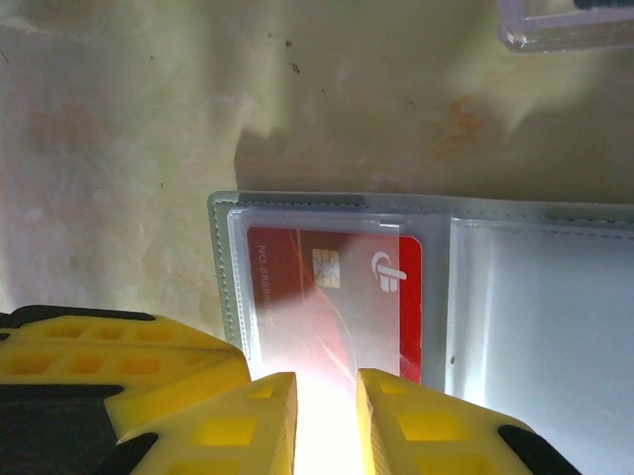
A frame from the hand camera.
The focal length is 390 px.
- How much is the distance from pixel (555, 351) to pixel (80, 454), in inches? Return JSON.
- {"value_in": 4.1}
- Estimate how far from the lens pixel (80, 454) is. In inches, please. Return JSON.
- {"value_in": 3.2}
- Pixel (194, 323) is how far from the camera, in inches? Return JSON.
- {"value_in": 6.6}
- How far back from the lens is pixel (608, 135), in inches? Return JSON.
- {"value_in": 3.0}
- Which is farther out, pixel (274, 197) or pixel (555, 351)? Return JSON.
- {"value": "pixel (274, 197)"}
